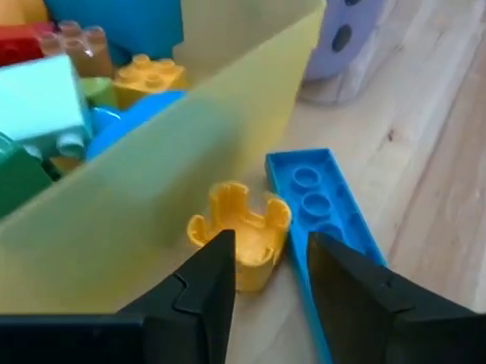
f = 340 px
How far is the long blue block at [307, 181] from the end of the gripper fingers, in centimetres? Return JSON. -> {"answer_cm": 5.6}
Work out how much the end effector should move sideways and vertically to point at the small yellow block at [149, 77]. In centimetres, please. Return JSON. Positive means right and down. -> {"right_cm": -6.4, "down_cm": -5.1}
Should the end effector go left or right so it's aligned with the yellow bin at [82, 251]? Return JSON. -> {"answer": "left"}
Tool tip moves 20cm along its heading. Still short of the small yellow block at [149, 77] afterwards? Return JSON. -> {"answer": false}
